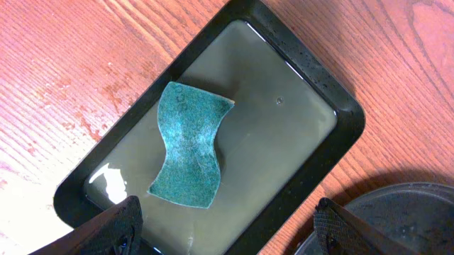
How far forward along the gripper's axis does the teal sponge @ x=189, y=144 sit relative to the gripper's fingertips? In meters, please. 0.124
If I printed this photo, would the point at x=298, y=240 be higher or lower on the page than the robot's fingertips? lower
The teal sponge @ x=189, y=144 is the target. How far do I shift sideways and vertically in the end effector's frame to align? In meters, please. 0.037 left; 0.042 down
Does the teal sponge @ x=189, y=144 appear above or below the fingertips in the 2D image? above
